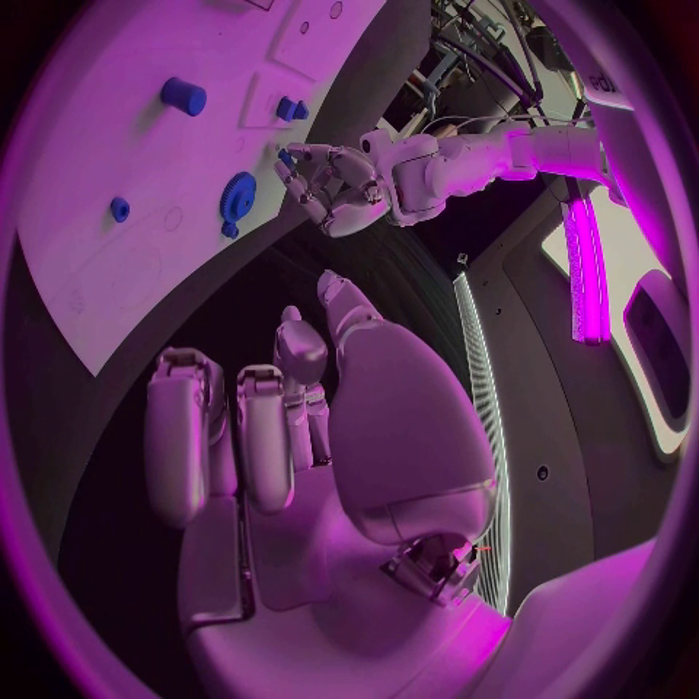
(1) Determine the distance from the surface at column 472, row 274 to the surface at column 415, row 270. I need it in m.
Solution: 1.540 m
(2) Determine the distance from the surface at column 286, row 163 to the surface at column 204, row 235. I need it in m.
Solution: 0.138 m
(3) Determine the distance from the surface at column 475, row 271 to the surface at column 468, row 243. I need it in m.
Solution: 0.393 m
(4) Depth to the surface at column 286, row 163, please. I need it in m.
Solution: 0.224 m
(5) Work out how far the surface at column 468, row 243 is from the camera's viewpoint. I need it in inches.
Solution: 103.5 in
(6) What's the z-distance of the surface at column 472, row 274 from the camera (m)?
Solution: 2.632 m
